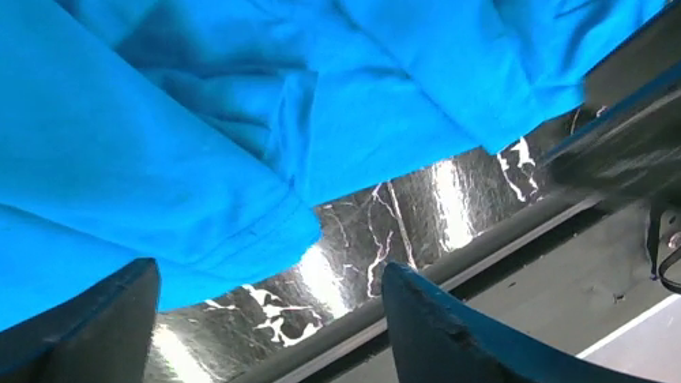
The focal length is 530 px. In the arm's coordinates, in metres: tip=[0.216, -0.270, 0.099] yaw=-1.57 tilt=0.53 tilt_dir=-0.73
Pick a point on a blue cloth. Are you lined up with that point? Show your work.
Blue cloth: pixel (67, 106)
Spot straight below the gripper: (224, 201)
Error right in the image ≈ -0.046 m
Error up in the image ≈ 0.037 m
Image right, in the arm's axes = (cos(yaw), sin(yaw)) = (cos(-1.57), sin(-1.57)) = (0.001, -1.000)
Image up, in the arm's axes = (-sin(yaw), cos(yaw)) = (1.000, 0.001)
Move = error right × image right + error up × image up = -0.046 × (0.001, -1.000) + 0.037 × (1.000, 0.001) = (0.037, 0.046) m
Target = tip + move = (0.216, -0.270) + (0.037, 0.046) = (0.253, -0.224) m
Length of the move = √(0.037² + 0.046²) = 0.059 m
Lined up (within 0.02 m)? 0.059 ≥ 0.02, so no
